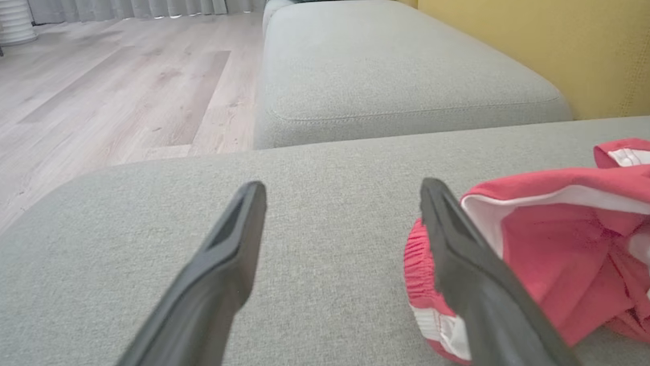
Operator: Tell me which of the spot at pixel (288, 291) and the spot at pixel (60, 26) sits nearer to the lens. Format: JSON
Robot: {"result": "spot at pixel (288, 291)"}
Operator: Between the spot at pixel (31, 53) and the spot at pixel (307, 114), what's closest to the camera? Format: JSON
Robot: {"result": "spot at pixel (307, 114)"}
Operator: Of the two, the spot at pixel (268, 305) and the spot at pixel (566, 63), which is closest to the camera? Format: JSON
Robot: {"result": "spot at pixel (268, 305)"}
